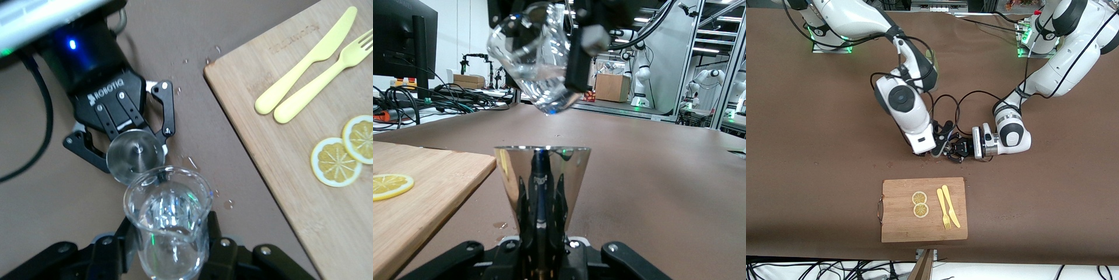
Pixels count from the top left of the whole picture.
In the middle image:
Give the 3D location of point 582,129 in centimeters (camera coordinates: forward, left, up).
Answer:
(80.5, -7.3, 4.5)

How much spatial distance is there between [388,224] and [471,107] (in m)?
0.865

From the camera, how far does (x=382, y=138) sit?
1.485 feet

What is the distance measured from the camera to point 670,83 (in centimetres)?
211.1

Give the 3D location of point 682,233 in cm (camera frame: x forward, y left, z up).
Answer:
(25.9, -13.9, -10.5)

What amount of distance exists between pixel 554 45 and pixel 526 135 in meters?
0.408

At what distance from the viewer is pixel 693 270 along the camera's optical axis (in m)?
0.204

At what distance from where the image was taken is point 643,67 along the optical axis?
2395mm

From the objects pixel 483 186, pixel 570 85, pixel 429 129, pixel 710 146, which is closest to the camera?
pixel 570 85

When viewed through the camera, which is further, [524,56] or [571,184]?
[524,56]

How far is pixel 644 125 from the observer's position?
1.125 m

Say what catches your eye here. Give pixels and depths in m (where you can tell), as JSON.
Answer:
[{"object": "beaker", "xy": [536, 55]}, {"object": "shiny metal cone cup", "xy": [543, 182], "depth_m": 0.100}]

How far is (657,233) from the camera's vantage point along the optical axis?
10.01 inches

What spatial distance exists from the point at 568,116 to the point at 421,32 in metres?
0.695

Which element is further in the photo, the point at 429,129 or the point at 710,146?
the point at 710,146

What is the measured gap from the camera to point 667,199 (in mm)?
341

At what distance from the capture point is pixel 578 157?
10.5cm

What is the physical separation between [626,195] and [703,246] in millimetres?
116
